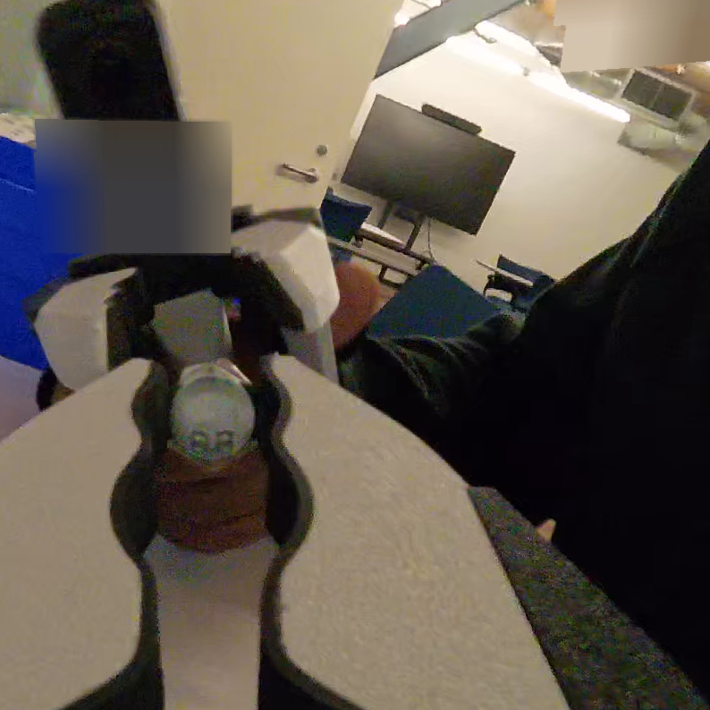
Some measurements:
What's the distance to point (267, 79) from the camera position?
=> Looks like 2830 millimeters.
Find the distance between point (267, 79) and point (595, 428).
=> It comes to 2715 millimeters.
What's the z-distance of point (232, 301) from the camera?
=> Roughly 252 millimeters from the viewpoint.
Tell me: point (305, 249) or point (140, 41), which is nearer the camera?
=> That's point (305, 249).
Tell me the distance between the camera and point (19, 537).
=> Depth: 79 millimeters.
How far is point (354, 354) from where the picture was taken?
=> Its depth is about 396 millimeters.
From where this photo was taken, how far away is point (595, 428)?
=> Roughly 379 millimeters.
